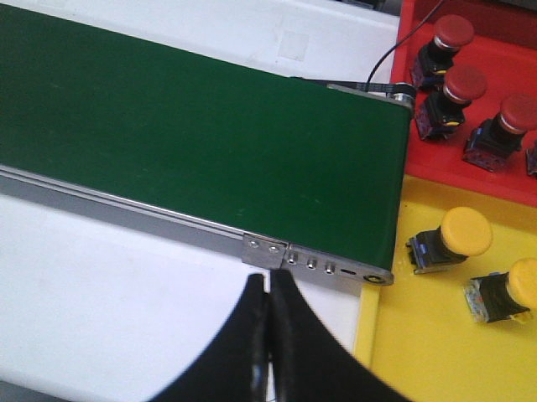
Estimate how far the yellow tray at (425, 347) sits to the left or right of the gripper tips.
A: 5.0 inches to the left
B: 5.0 inches to the right
-> B: 5.0 inches to the right
Lateral offset, tool tip to the red button at (454, 29)?
A: 6.8 inches to the right
B: 6.8 inches to the left
-> A: 6.8 inches to the right
What advance is still needed to bring the fingertips level with the red button at (454, 29)?
A: 27.2 inches
B: 12.9 inches
-> B: 12.9 inches
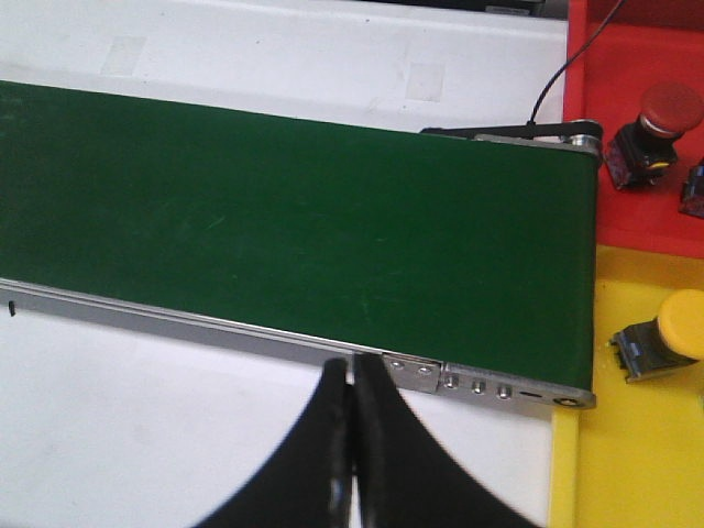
Estimate how far the red button at (671, 105) sits to the left or right of the gripper tips.
A: 7.8 inches to the left
B: 7.8 inches to the right
-> B: 7.8 inches to the right
Lateral offset, tool tip to the yellow tray at (627, 455)?
A: 6.4 inches to the left
B: 6.4 inches to the right
-> B: 6.4 inches to the right
What advance is still needed to bring the fingertips level with the yellow tray at (627, 455)?
A: 6.6 inches
B: 1.7 inches
C: 2.7 inches
D: 4.2 inches
-> A: 6.6 inches
